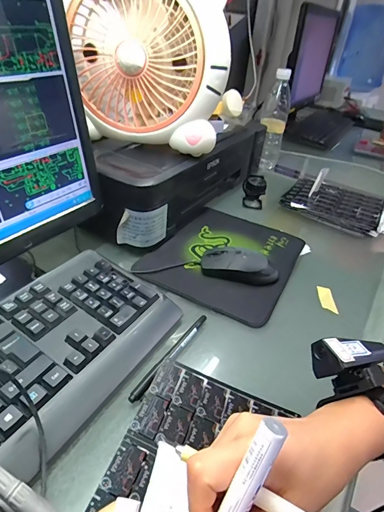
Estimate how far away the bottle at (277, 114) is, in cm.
85.7
